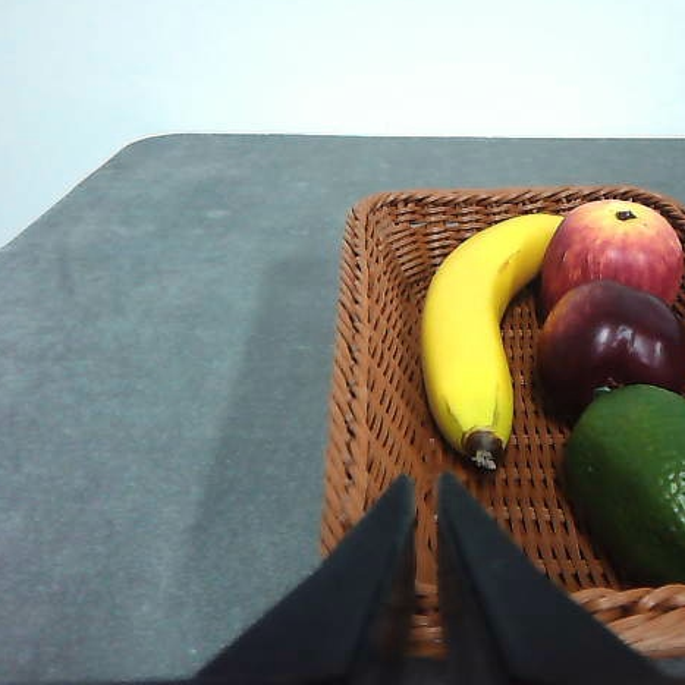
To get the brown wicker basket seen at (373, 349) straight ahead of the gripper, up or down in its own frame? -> down
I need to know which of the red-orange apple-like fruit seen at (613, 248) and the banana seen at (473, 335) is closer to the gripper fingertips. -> the banana
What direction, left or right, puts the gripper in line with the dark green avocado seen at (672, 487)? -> right
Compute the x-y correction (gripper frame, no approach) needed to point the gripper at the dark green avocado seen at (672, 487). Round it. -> right 8 cm; down 5 cm
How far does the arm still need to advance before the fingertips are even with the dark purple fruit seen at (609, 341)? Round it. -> about 15 cm
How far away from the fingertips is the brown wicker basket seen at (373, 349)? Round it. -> about 15 cm
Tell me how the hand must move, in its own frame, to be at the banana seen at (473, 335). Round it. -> right 2 cm; down 3 cm; forward 18 cm
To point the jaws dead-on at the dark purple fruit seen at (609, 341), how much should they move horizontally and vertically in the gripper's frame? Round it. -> right 8 cm; down 3 cm
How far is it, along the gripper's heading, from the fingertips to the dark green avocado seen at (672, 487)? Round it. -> about 8 cm
